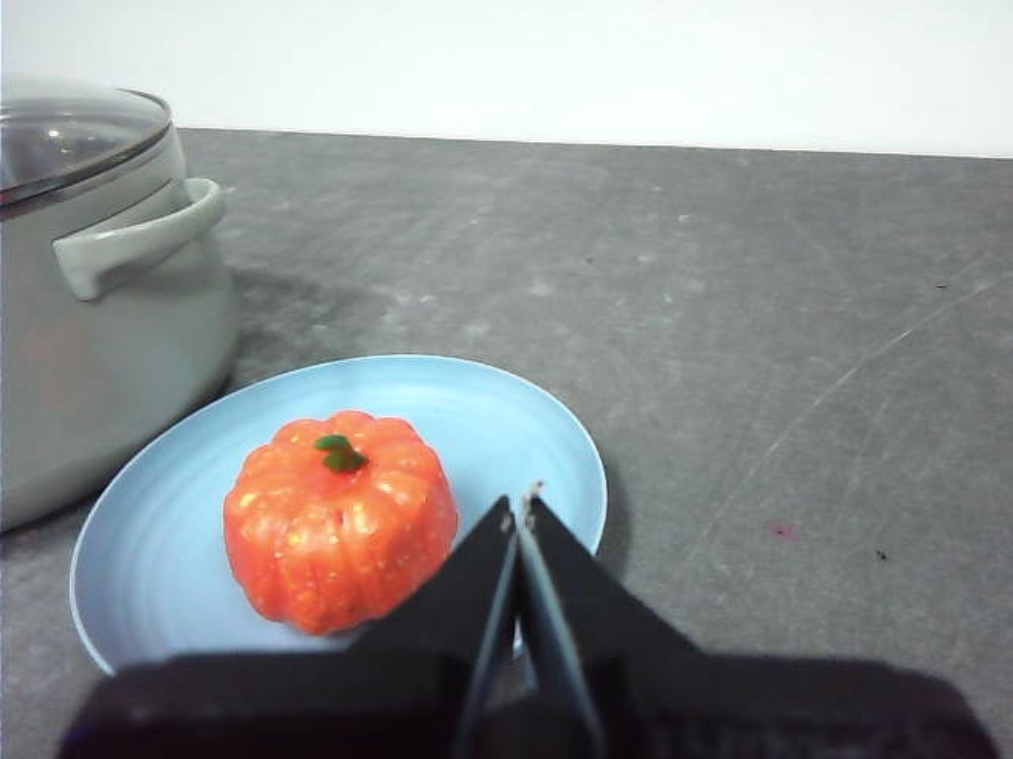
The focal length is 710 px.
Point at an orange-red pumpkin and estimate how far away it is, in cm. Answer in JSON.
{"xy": [339, 521], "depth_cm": 22.6}
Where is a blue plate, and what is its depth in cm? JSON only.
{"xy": [491, 411], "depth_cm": 34.1}
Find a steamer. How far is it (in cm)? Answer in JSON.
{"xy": [94, 380], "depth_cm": 28.3}
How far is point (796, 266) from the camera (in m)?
0.483
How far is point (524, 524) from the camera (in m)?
0.116
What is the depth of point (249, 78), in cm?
82.2
